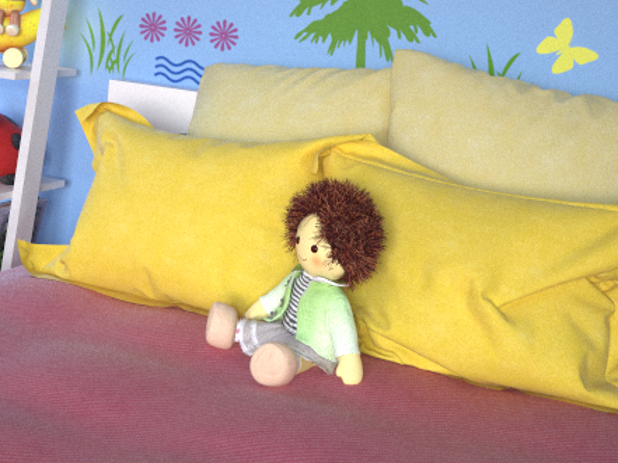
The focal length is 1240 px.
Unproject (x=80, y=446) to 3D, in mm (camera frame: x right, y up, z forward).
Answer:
(-303, -286, 1636)

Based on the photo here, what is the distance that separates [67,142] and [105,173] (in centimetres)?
79

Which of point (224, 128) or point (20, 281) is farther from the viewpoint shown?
point (224, 128)

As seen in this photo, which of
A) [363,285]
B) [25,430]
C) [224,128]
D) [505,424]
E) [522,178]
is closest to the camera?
[25,430]

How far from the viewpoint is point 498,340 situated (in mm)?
2010

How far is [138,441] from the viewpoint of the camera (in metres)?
1.69

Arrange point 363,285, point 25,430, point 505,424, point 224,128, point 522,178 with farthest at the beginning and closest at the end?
point 224,128, point 522,178, point 363,285, point 505,424, point 25,430

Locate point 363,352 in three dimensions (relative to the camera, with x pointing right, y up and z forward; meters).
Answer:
(0.09, -0.20, 2.13)

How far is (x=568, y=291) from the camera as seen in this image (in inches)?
81.1

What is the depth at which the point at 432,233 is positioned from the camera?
2092mm

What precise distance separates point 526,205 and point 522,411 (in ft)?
1.17

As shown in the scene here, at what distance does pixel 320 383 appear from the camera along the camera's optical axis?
1.99 metres

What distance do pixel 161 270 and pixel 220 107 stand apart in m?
0.52

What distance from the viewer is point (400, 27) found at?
2.77 metres

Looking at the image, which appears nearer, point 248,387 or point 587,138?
point 248,387

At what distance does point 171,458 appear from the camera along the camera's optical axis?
64.4 inches

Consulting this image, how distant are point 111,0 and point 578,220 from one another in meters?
1.44

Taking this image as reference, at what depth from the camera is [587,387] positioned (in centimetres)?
203

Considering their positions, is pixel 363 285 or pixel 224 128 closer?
pixel 363 285

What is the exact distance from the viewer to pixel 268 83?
8.64ft

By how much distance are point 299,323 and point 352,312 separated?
0.14 metres

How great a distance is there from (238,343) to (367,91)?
28.2 inches

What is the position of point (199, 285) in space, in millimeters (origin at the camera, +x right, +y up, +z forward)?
(-198, -97, 2235)
